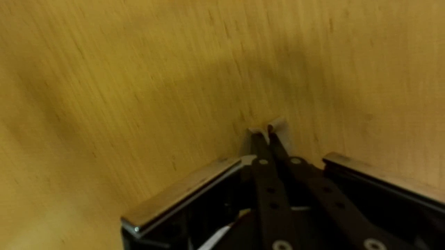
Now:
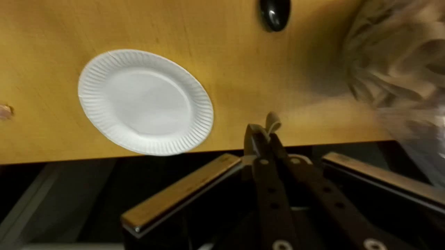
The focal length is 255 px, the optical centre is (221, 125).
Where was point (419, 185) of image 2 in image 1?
on the gripper
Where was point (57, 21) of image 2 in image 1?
[112, 182]
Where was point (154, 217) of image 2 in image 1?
on the gripper
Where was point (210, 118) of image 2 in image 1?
out of view
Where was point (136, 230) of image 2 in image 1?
on the gripper
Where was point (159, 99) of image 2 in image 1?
out of view
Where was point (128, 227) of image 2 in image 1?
on the gripper
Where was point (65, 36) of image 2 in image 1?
[123, 200]
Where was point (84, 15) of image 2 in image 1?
[150, 174]
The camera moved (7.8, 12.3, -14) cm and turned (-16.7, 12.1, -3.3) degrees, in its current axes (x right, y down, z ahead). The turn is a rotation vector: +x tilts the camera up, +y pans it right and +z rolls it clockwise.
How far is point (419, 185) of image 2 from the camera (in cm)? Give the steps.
Match in image 1: it moves with the camera, so can't triangulate
Estimated depth ≈ 10.2 cm
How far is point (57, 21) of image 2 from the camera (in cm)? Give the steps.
Match in image 1: (112, 182)
Lens distortion: small
With the camera's turn undone = (112, 182) rotated by (16.7, -12.1, 3.3) degrees = (42, 100)
Shift in y = 100 − 21 = 79 px
Pixels from centre = 100 − 125 = -25 px
Depth = (focal length × move down − pixels from centre × move ahead) / shift = (255 × 12.3 − (-25) × (-14)) / 79 = (3136.5 − 350) / 79 = 2786.5 / 79 = 35.3 cm
